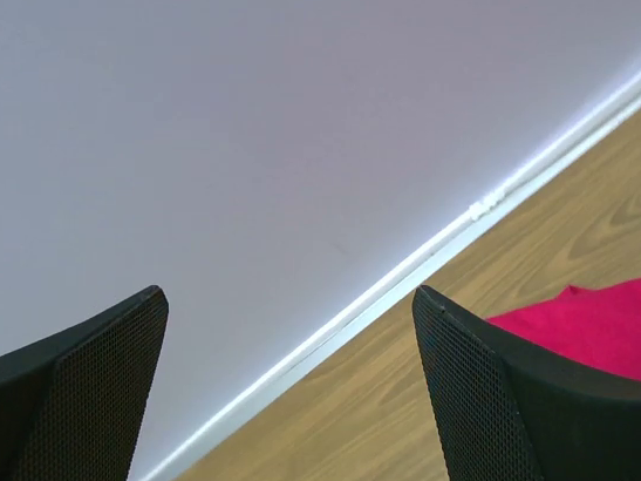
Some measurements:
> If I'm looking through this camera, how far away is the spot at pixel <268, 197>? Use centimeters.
34.8 cm
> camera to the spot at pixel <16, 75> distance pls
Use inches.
9.5 in
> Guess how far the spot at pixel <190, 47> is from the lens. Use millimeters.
260 mm
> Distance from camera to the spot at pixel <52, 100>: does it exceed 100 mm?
yes
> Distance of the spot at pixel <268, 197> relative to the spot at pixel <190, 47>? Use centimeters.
12.3 cm
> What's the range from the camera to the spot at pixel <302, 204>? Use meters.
0.362 m
